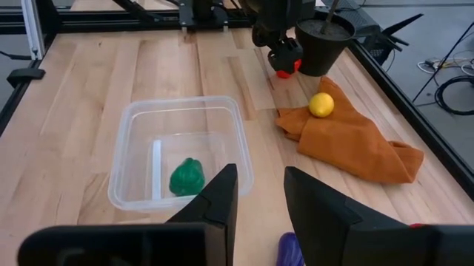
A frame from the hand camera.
### If this photo were flipped horizontally, left to right, would the lemon be on the left or right side of the green pepper at (187, 182)?
Left

### Sweeping upward from the bottom border of the picture, would the lemon be reached before the green pepper at (187, 182)?
No

### If you're looking at the green pepper at (187, 182) in the image and want to look at the lemon next, which way do you shift your gaze, right or left?
Right

### Would it be wrong to say the part of the orange cloth at (341, 139) is in the left half of the picture?
Yes

